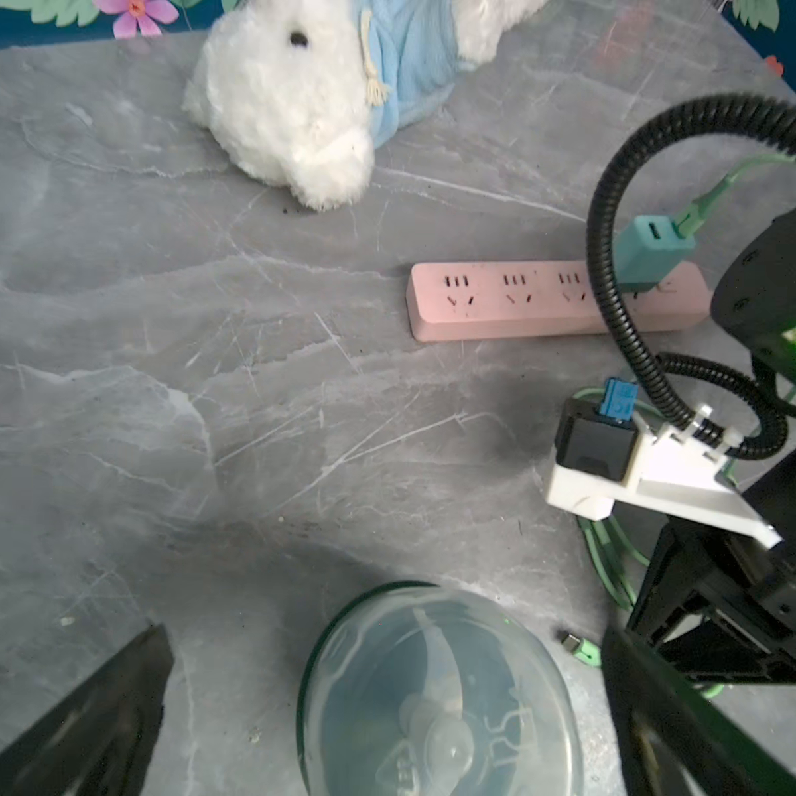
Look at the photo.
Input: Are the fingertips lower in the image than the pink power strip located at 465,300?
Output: yes
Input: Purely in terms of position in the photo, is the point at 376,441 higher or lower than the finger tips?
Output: higher
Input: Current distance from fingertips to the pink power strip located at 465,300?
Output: 9.2in
